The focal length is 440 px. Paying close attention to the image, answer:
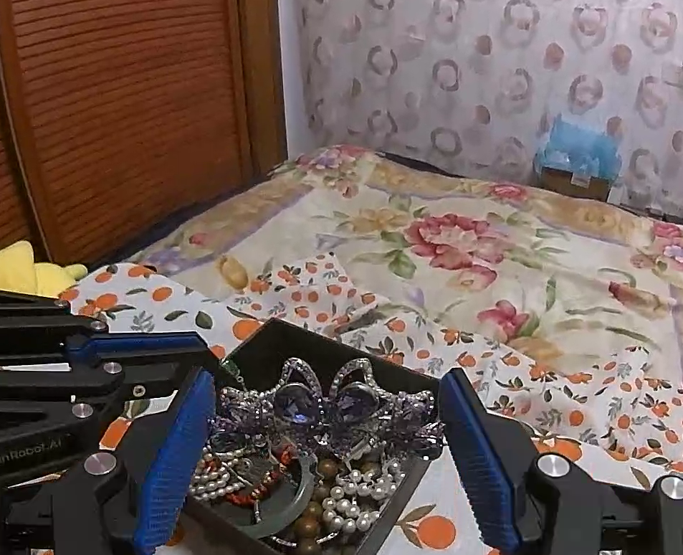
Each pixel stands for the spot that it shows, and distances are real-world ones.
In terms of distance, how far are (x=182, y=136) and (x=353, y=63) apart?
4.041ft

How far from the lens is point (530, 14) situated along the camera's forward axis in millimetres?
1508

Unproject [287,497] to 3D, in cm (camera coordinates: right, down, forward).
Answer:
(-3.0, 12.5, 22.6)

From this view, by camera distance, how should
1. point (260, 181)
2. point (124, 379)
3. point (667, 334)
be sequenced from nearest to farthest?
point (124, 379) < point (667, 334) < point (260, 181)

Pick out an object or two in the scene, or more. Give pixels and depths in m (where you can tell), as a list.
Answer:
- grey bangle [291, 508]
- silver hair comb [322, 407]: 0.103 m
- yellow plush toy [24, 272]: 0.574 m

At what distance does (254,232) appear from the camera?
3.319 feet

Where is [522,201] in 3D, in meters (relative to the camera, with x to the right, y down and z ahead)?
(0.528, -0.217, 1.196)

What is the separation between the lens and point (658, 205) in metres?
1.57

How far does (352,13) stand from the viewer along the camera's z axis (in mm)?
1858

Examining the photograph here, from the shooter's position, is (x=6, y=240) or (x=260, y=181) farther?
(x=260, y=181)

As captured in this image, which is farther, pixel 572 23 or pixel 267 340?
pixel 572 23

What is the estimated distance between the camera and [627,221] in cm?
107.3

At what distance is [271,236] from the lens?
101.9 centimetres

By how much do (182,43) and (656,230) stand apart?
4.649 feet

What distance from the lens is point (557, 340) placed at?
728mm

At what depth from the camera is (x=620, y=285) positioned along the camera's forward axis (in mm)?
862

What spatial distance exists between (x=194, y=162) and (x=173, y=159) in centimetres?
7.8

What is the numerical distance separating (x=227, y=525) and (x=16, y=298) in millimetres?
142
